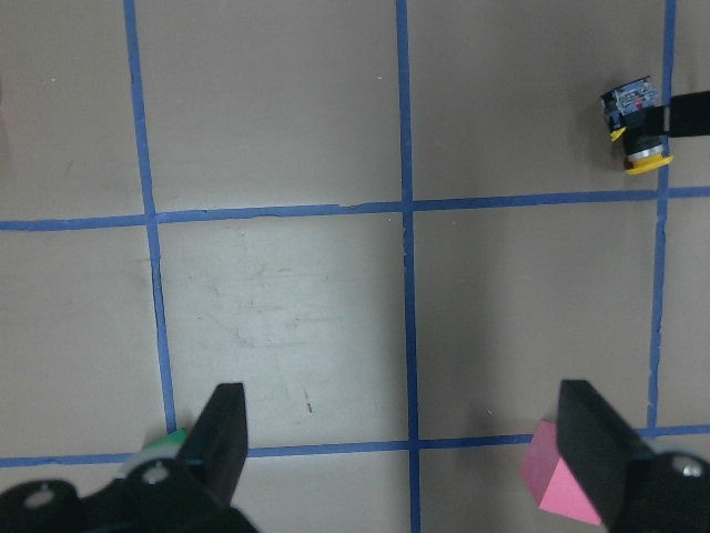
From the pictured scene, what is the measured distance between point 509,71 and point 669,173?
7.02 inches

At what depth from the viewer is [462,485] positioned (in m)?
0.529

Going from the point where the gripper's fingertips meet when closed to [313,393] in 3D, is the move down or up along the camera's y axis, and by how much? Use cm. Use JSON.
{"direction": "down", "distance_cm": 8.8}

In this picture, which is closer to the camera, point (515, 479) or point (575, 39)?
point (575, 39)

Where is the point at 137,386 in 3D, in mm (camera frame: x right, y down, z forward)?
(-222, 120, 507)

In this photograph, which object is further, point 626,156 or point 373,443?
point 373,443

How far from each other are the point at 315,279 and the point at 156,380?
0.608 feet

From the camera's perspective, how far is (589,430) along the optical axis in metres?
0.123

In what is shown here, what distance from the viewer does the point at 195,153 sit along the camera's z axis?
47.3cm

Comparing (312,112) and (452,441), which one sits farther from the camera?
(452,441)

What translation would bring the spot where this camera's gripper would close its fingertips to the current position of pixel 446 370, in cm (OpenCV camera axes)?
(6.9, 6.5, 35.0)

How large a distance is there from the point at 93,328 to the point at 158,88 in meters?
0.233

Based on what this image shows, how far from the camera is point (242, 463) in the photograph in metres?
0.140

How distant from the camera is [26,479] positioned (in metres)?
0.520

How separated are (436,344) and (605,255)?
181 mm

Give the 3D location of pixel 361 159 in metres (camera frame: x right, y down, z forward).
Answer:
(-0.003, -0.096, 0.476)

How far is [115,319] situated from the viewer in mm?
496

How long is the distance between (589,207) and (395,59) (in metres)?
0.225

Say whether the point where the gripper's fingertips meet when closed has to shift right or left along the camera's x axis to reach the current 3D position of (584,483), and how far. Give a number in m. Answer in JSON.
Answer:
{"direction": "right", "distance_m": 0.042}

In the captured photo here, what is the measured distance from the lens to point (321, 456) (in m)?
0.522

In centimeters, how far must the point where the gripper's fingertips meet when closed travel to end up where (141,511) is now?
8.6

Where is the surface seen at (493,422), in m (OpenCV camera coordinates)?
(0.129, 0.158, 0.519)

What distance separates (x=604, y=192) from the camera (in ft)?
1.589

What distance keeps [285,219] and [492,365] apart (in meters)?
0.245

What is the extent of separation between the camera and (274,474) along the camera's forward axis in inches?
20.63
